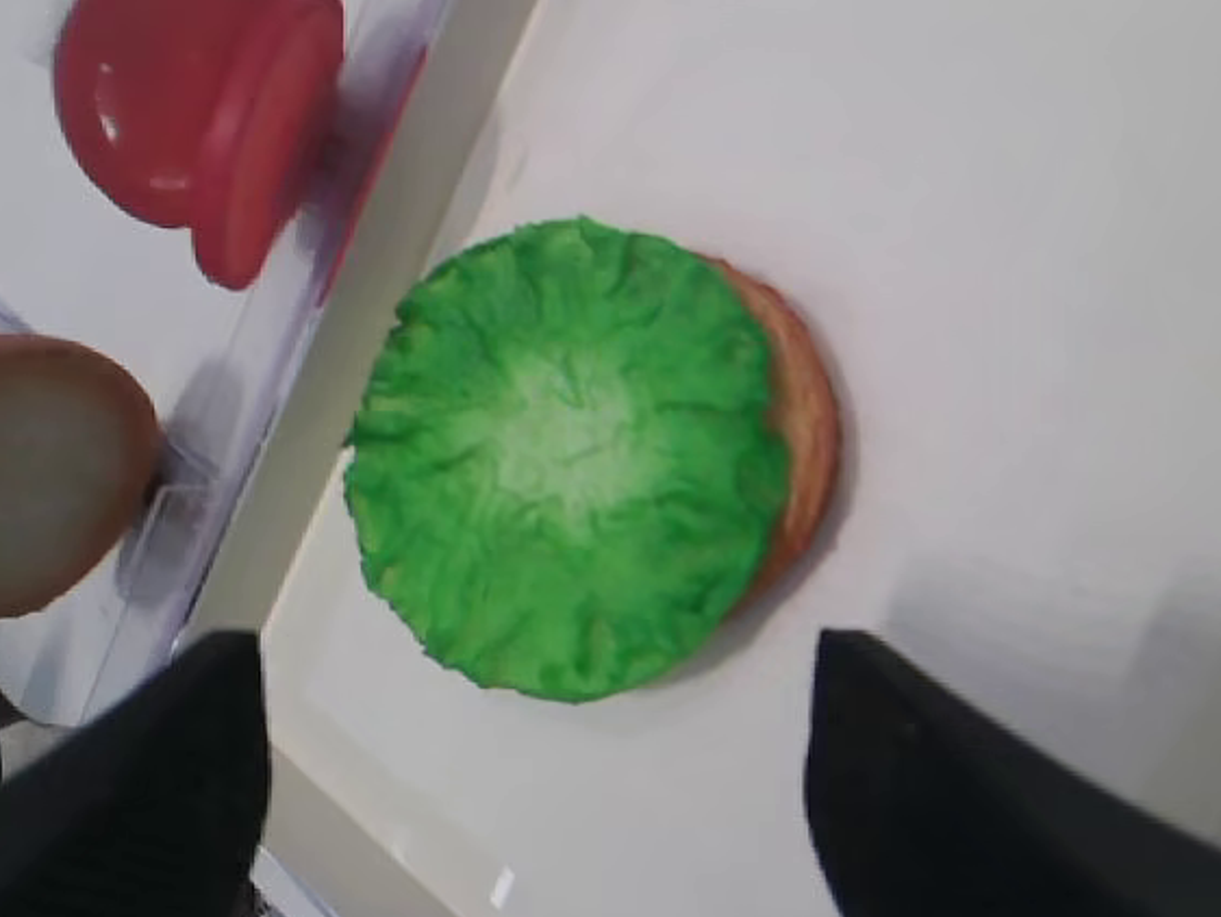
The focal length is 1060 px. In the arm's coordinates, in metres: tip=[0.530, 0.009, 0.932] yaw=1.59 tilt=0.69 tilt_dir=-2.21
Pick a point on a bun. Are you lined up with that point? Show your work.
Bun: pixel (807, 422)
Where the gripper would land if lowered vertically: (865, 608)
Offset right in the image ≈ -0.008 m
Offset up in the image ≈ 0.041 m
Image right, in the arm's axes = (cos(yaw), sin(yaw)) = (cos(1.59), sin(1.59)) = (-0.019, 1.000)
Image up, in the arm's axes = (-sin(yaw), cos(yaw)) = (-1.000, -0.019)
Move = offset right * image right + offset up * image up = -0.008 * (-0.019, 1.000) + 0.041 * (-1.000, -0.019) = (-0.041, -0.009) m
Target = tip + move = (0.530, 0.009) + (-0.041, -0.009) = (0.489, 0.000) m
Length of the move = sqrt((-0.041)^2 + (-0.009)^2) = 0.042 m
Lined up (within 0.02 m)? 0.042 >= 0.02, so no
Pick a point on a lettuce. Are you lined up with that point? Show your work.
Lettuce: pixel (565, 516)
Where the gripper would land if lowered vertically: (865, 608)
Offset right in the image ≈ -0.051 m
Offset up in the image ≈ 0.020 m
Image right, in the arm's axes = (cos(yaw), sin(yaw)) = (cos(1.59), sin(1.59)) = (-0.019, 1.000)
Image up, in the arm's axes = (-sin(yaw), cos(yaw)) = (-1.000, -0.019)
Move = offset right * image right + offset up * image up = -0.051 * (-0.019, 1.000) + 0.020 * (-1.000, -0.019) = (-0.019, -0.051) m
Target = tip + move = (0.530, 0.009) + (-0.019, -0.051) = (0.511, -0.042) m
Length of the move = sqrt((-0.019)^2 + (-0.051)^2) = 0.054 m
Lined up (within 0.02 m)? 0.054 >= 0.02, so no
